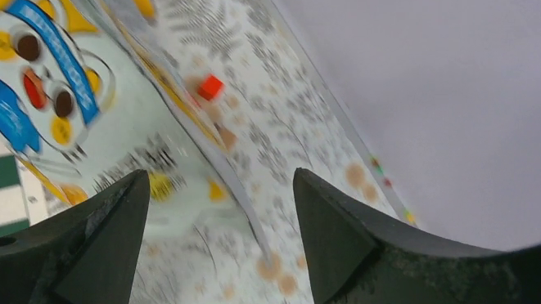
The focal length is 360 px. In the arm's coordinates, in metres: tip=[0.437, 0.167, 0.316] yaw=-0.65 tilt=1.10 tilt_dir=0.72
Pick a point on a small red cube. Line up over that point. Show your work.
Small red cube: pixel (210, 87)
Going straight down, the gripper lands at: (174, 184)
Error right in the picture ~ 0.094 m
Error up in the picture ~ 0.138 m
Picture right, in the arm's axes = (cos(yaw), sin(yaw)) = (cos(-0.65), sin(-0.65)) = (0.796, -0.605)
Picture up, in the arm's axes = (-sin(yaw), cos(yaw)) = (0.605, 0.796)
Move = error right * picture right + error up * picture up = 0.094 * (0.796, -0.605) + 0.138 * (0.605, 0.796) = (0.158, 0.053) m
Goal = tip + move = (0.437, 0.167) + (0.158, 0.053) = (0.595, 0.220) m
Length of the move = sqrt(0.158**2 + 0.053**2) = 0.167 m
Lined up already (within 0.02 m)? 0.167 >= 0.02, so no
